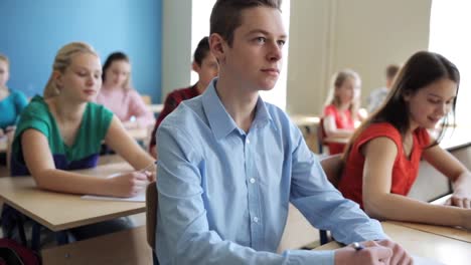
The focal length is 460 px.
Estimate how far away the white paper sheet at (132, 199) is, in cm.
162.5
